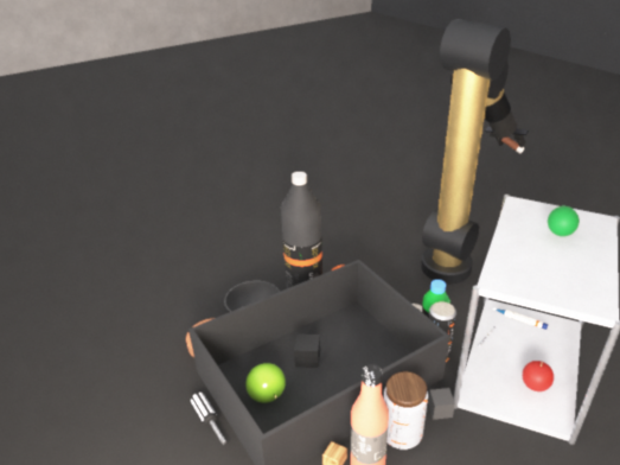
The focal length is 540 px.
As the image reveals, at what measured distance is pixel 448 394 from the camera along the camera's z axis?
993 millimetres

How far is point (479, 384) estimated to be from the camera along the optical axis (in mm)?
1040

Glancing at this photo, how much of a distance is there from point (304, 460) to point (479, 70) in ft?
2.618

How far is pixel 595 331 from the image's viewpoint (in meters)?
1.164

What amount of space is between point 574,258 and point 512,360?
0.949 ft

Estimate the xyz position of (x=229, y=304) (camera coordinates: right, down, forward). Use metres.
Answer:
(-0.182, 0.164, 1.259)

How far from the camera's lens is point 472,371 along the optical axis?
1.069 m

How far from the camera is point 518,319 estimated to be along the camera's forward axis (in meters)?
1.181

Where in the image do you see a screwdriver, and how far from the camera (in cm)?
(206, 413), 100.8 cm

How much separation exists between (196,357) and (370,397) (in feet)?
1.360

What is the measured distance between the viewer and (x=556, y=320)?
1.181 m

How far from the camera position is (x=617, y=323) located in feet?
2.525

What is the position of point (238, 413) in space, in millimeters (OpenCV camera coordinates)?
(-118, 303, 917)

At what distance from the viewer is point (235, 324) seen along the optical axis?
110.8cm

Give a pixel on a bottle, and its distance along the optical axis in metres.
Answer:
(301,233), 1.194 metres

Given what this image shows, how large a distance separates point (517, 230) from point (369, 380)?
42.6 centimetres

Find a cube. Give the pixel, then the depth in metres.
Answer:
[334, 457], 0.909 metres
